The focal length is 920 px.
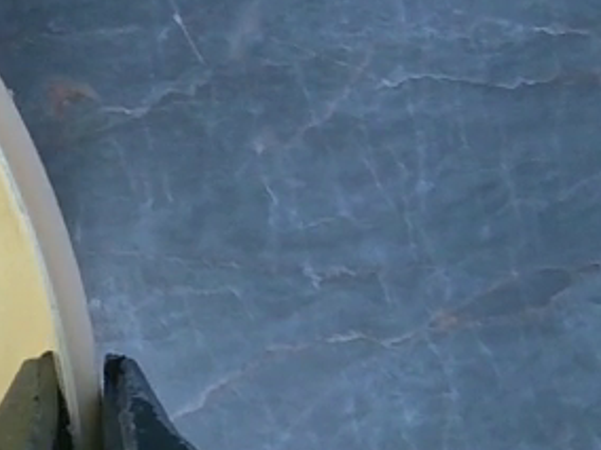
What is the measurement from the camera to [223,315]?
37.2 centimetres

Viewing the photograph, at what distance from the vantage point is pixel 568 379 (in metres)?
0.415

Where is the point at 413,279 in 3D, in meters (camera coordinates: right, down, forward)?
(0.044, 0.023, 0.395)

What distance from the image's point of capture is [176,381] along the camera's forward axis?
36.7 centimetres

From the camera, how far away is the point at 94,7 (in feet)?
1.165

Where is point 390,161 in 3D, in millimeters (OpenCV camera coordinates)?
(34, -25, 391)

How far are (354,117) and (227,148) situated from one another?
0.053 meters

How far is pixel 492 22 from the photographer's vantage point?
402 mm

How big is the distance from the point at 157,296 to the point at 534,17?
7.53 inches

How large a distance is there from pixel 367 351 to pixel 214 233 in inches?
3.17

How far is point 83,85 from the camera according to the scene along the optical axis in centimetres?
35.5

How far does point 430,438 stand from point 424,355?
35 mm

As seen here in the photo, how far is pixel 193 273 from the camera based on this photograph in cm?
36.9

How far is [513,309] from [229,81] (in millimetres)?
152

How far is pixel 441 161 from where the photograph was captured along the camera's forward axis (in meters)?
0.397

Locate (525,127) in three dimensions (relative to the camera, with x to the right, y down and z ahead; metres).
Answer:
(0.089, -0.039, 0.407)

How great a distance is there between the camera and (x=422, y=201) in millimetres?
395
